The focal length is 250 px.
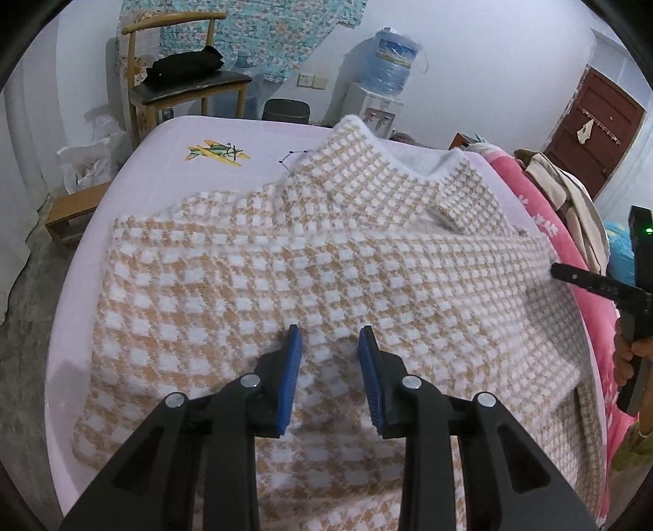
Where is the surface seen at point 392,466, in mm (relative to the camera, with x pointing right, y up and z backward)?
(32, -93, -93)

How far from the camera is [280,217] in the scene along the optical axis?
0.16m

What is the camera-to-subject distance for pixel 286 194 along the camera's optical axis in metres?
0.17

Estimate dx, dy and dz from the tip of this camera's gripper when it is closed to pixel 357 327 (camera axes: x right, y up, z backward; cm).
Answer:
(1.7, 0.6, -0.3)

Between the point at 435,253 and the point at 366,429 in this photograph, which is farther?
the point at 435,253

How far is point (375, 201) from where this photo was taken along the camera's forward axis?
19.3cm

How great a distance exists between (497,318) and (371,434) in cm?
12.9

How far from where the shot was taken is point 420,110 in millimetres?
1257

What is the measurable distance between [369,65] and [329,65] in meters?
0.23

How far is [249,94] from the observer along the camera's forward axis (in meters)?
1.00

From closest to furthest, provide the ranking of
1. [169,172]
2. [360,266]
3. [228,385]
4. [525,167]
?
1. [228,385]
2. [360,266]
3. [169,172]
4. [525,167]

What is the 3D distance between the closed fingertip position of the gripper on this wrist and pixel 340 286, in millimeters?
33

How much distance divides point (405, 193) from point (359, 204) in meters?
0.05

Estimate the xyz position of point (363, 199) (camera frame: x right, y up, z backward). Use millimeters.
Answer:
(29, 59, -189)

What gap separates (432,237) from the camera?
0.584 feet

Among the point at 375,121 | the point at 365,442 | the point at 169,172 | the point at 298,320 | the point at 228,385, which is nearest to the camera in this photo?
the point at 228,385

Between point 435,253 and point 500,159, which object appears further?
point 500,159

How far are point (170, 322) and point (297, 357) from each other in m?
0.07

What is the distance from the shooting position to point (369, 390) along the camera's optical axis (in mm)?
88

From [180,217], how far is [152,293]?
0.06 m

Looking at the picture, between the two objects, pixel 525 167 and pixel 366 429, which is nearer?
pixel 366 429

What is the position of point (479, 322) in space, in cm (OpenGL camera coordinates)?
(10.6, -3.3, -14.9)

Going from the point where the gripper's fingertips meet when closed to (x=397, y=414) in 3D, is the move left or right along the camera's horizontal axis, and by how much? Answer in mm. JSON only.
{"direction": "right", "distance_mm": 23}

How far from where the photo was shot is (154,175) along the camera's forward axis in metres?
0.18

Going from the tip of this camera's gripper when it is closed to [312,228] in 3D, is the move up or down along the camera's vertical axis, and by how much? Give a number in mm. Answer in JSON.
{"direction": "up", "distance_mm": 65}

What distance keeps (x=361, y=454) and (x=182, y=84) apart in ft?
3.12

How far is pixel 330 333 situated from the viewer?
129mm
